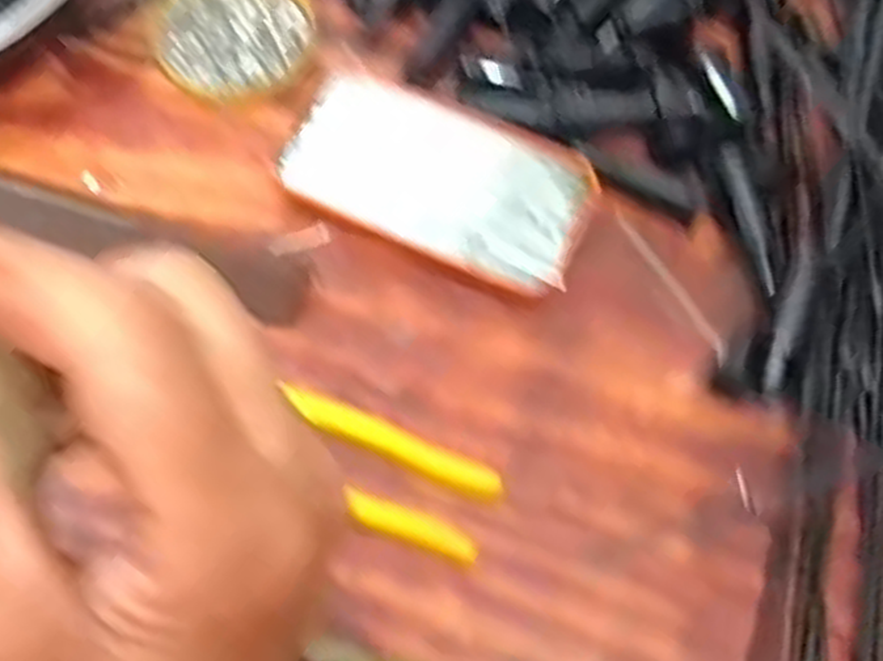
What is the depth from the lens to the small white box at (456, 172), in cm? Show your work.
Edge pixels: (298, 125), (581, 237)
Real size across the view ≈ 14.5 cm
Size in pixels = sqrt((581 - 298)^2 + (237 - 125)^2) = 304 px
Focal length ≈ 950 px
Distance from the camera = focal length * real size / size in pixels = 950 * 14.5 / 304 = 45.3 cm
